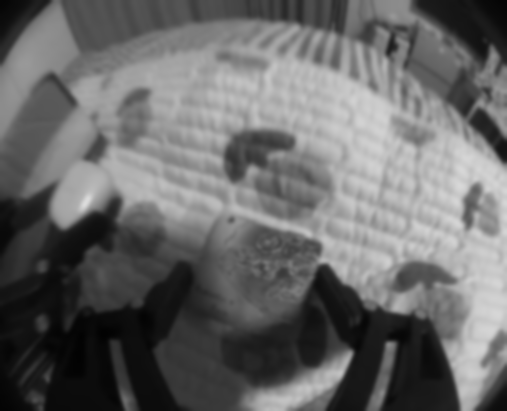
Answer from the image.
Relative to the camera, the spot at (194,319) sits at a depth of 10.5 centimeters.
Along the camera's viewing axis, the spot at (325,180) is 11.5 centimeters out.
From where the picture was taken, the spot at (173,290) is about 8.3 centimeters away.
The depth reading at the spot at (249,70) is 11.1 centimeters.
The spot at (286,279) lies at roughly 10.7 centimeters from the camera.
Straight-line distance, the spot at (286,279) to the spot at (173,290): 6.2 centimeters.
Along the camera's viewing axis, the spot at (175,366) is 9.0 centimeters out.
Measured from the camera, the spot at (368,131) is 10.8 centimeters away.
